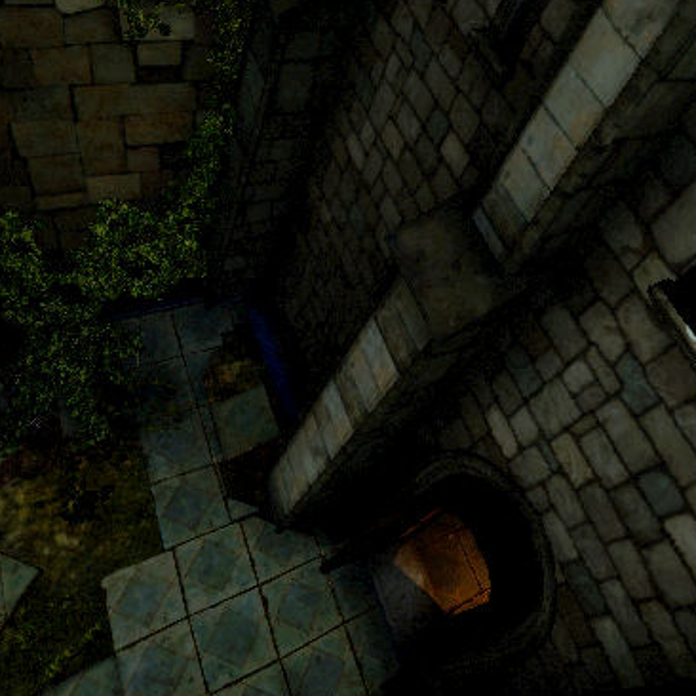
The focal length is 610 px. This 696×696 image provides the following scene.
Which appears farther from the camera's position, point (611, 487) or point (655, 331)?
point (611, 487)

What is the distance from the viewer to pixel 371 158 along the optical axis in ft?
19.4

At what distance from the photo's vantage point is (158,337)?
9271 mm

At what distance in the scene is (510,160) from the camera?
3499 millimetres

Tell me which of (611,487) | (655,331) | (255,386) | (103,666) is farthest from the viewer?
(255,386)

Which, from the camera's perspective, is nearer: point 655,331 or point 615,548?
point 655,331

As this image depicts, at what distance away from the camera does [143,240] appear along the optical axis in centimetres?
827

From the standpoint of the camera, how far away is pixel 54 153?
6.93 metres

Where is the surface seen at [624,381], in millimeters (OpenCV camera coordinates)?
(1776, 202, 3773)

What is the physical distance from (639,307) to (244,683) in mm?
6409

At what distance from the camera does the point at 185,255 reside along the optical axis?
28.8 ft

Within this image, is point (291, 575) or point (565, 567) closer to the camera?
point (565, 567)

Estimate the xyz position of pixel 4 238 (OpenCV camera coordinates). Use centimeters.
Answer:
(-394, -136, 760)

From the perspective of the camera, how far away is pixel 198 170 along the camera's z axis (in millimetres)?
7644

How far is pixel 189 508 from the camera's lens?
838cm

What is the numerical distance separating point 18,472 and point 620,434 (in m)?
7.17

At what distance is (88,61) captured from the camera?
613cm

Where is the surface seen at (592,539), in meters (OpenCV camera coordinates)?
(1.76, 1.33, 4.41)

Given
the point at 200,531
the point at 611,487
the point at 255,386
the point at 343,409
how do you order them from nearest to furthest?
the point at 611,487 < the point at 343,409 < the point at 200,531 < the point at 255,386

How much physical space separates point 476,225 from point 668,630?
2.87 metres

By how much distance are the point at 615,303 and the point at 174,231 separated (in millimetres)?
6211

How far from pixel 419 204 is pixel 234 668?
5.70 metres

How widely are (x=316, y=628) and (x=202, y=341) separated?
409cm
